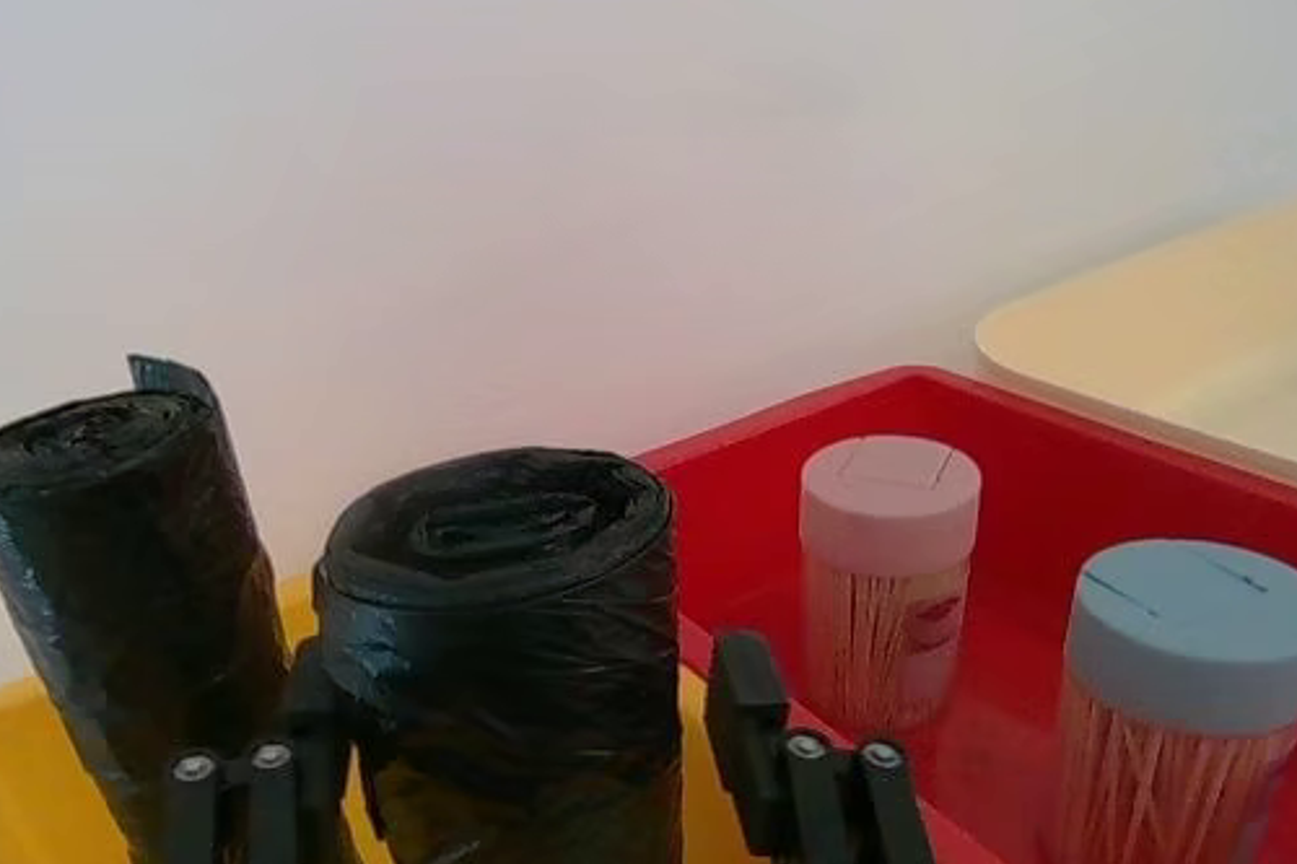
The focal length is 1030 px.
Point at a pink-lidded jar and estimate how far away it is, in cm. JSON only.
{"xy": [885, 587], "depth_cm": 30.6}
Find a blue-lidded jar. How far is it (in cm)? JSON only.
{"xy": [1194, 730], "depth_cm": 22.9}
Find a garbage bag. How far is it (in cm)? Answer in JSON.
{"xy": [501, 629], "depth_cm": 14.7}
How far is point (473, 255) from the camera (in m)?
0.369
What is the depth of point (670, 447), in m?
0.402
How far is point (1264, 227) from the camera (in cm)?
49.4
